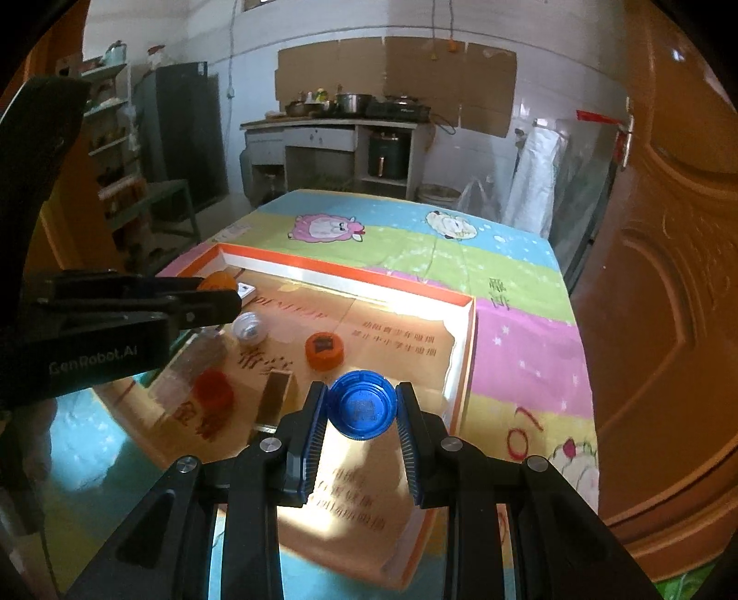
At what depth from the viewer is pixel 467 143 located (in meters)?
1.53

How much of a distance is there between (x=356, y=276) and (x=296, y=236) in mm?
171

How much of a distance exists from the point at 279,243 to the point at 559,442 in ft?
1.28

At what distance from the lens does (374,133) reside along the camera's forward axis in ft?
4.64

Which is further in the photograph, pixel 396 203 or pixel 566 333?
pixel 396 203

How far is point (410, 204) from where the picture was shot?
49.6 centimetres

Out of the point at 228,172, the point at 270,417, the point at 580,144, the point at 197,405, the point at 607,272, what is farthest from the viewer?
the point at 228,172

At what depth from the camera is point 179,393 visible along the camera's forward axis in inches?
7.18

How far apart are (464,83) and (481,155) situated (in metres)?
0.53

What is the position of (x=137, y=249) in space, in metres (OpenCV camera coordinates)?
(-1.532, -0.451, 1.436)

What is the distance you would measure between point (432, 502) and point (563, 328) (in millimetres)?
288

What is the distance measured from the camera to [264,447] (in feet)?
0.24

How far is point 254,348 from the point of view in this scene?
0.23 meters

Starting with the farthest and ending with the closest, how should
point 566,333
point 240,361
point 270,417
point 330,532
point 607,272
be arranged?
point 607,272 > point 566,333 > point 240,361 > point 270,417 > point 330,532

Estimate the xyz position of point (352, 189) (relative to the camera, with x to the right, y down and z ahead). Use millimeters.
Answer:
(-71, -783, 1650)

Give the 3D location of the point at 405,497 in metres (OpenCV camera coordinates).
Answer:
(0.025, 0.110, 0.146)

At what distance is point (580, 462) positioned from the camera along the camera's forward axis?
151 millimetres

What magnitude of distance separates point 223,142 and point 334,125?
1.58 m

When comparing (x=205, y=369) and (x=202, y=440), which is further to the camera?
(x=205, y=369)

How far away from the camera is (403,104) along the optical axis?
1174mm

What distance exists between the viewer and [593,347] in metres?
0.61

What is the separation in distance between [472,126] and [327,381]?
194.4cm

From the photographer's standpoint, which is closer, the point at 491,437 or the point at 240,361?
the point at 491,437
